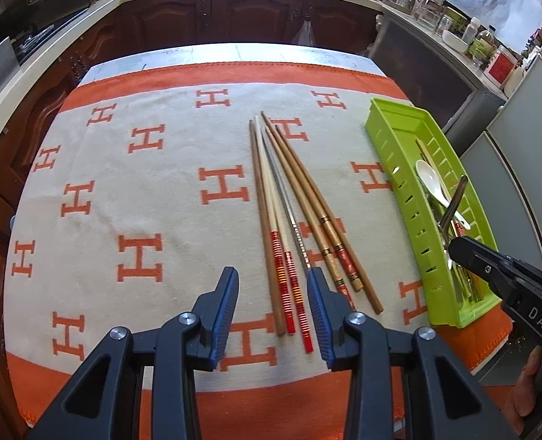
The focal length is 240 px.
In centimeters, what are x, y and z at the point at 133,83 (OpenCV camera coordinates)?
(-23.1, -22.4, 30.1)

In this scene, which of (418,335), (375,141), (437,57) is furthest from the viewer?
(437,57)

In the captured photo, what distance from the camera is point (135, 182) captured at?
22.4 centimetres

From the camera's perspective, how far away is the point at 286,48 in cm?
41.2

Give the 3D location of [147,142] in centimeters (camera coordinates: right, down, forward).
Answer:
(-14.9, -9.2, 24.9)

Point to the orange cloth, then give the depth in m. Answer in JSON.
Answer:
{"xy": [132, 205], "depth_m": 0.212}

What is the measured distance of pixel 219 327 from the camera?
7.9cm

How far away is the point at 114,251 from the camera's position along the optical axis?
18.9cm

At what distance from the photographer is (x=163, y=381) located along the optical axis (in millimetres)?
51

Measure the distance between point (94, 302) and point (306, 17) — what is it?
43.24 inches

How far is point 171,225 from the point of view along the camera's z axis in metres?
0.21

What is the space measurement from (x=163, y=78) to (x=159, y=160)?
0.18 meters

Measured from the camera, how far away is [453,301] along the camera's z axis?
16.2 cm

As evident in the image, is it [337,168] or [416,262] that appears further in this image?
[337,168]

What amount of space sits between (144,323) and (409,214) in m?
0.28

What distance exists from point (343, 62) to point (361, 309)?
48.4 centimetres

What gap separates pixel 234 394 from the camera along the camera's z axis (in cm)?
15.2

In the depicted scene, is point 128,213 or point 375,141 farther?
point 375,141
